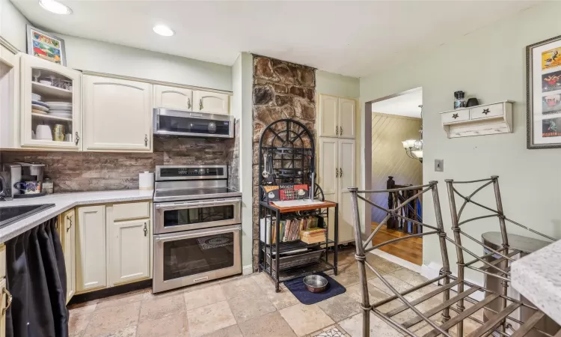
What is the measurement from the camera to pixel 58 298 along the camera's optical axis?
56.8 inches

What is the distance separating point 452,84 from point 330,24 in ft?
4.31

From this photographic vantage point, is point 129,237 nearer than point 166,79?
Yes

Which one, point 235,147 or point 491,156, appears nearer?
point 491,156

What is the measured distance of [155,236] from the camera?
2.12 m

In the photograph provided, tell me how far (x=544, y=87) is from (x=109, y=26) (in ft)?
11.4

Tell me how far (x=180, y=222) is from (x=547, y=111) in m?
3.04

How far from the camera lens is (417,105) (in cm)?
429

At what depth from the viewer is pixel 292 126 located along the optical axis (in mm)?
2818

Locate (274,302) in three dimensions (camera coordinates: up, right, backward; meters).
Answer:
(-1.15, -0.05, -2.03)

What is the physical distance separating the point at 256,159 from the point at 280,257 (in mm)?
1060

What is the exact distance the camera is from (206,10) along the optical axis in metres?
1.85

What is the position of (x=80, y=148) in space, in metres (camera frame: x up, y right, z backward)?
(0.18, -1.85, -2.18)

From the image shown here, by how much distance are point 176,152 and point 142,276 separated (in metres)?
1.33

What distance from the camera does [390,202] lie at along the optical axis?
454cm

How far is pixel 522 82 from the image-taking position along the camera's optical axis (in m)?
1.82

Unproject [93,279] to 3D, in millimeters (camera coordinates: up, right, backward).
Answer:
(-937, -1574, -1989)

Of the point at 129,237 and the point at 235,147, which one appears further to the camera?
the point at 235,147

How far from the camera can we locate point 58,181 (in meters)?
2.30

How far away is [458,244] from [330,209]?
1.87m

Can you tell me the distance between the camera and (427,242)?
8.17 ft
